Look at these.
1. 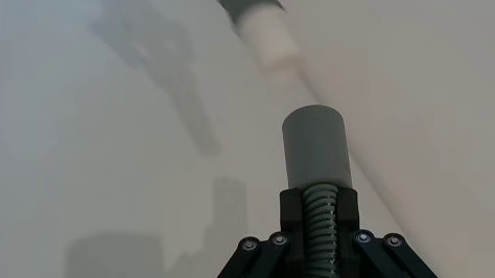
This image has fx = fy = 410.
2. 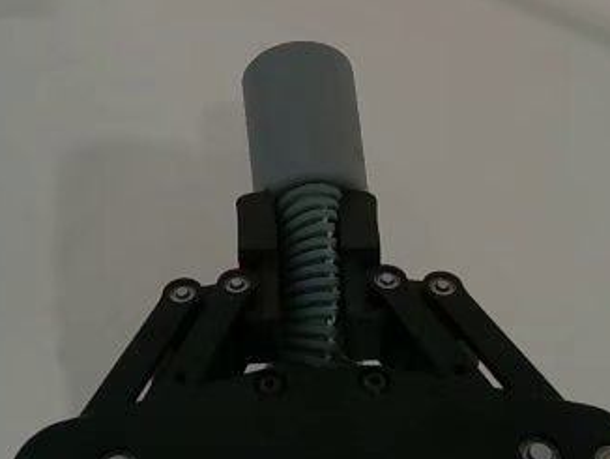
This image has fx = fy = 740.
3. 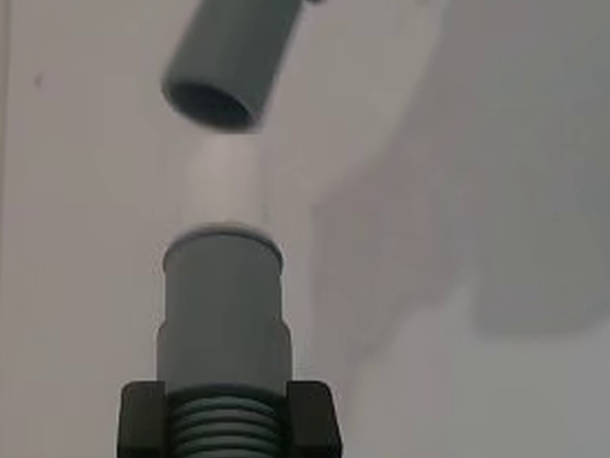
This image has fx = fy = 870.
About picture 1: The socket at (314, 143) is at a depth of 0.17 meters.
